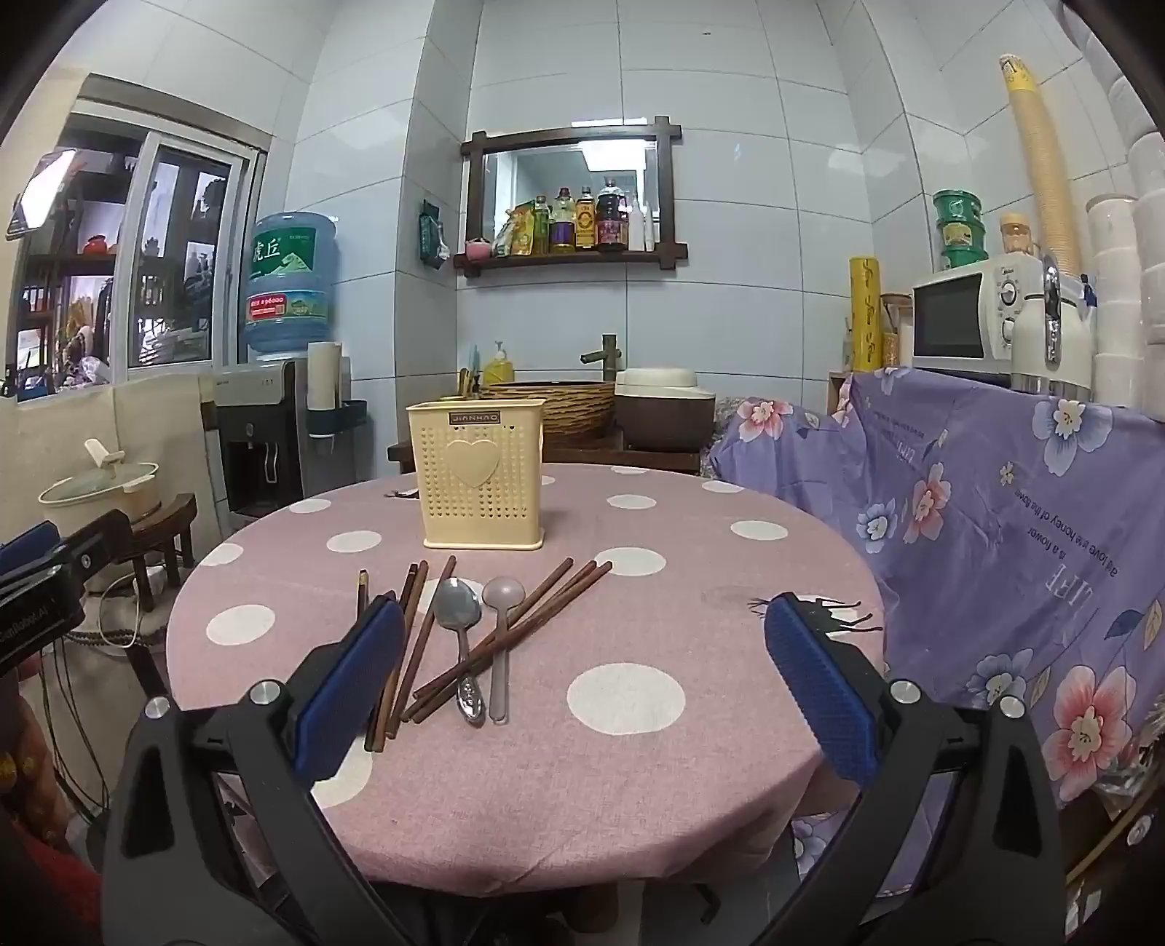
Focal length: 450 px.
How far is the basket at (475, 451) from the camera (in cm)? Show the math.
True size ≈ 13.3 cm
Edges: (416, 473), (540, 473)
Apparent size = 540 − 416 = 124 px
Distance from the camera = focal length × true size ÷ apparent size = 450 × 13.3 ÷ 124 = 48.3 cm
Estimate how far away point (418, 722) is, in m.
0.215
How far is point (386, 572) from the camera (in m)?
0.408
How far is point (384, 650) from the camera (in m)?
0.091
